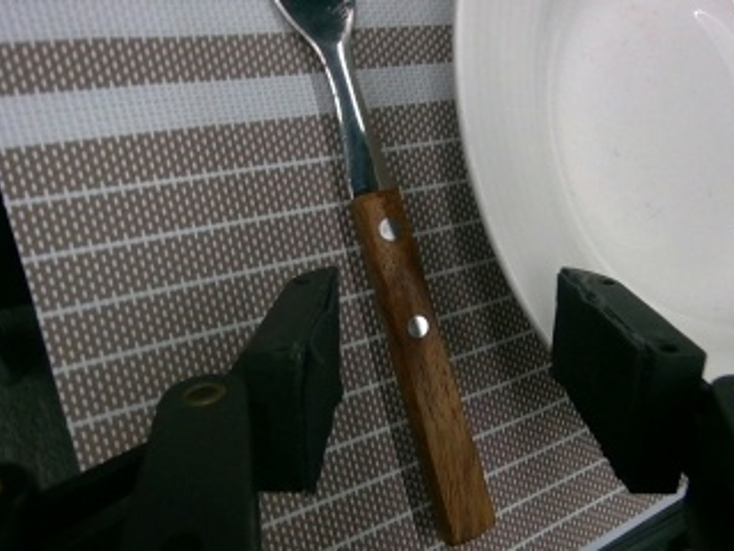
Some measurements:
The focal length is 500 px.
measured depth of the plate @ (698, 173) ... 0.17 metres
depth to the wooden handle @ (418, 345) ... 0.13 metres
3D distance between the plate @ (698, 173) and the spot at (728, 414) ... 0.15 metres
depth of the spot at (634, 37) ... 0.16 metres
the spot at (528, 76) camera distance ... 0.12 metres
more remote of the spot at (636, 276) and the spot at (728, 414) ... the spot at (636, 276)
the spot at (654, 292)/the spot at (237, 352) farther from lens ... the spot at (654, 292)
